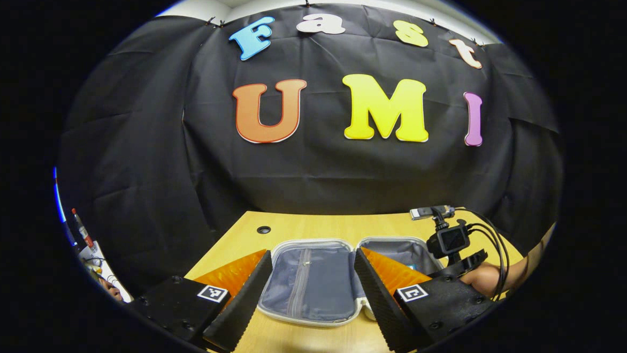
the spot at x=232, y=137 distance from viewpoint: 61.2 cm
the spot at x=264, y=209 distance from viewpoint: 68.7 cm
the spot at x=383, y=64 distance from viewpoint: 47.9 cm
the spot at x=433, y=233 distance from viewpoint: 47.1 cm
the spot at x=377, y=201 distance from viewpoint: 63.4 cm
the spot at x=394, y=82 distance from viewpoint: 49.8 cm
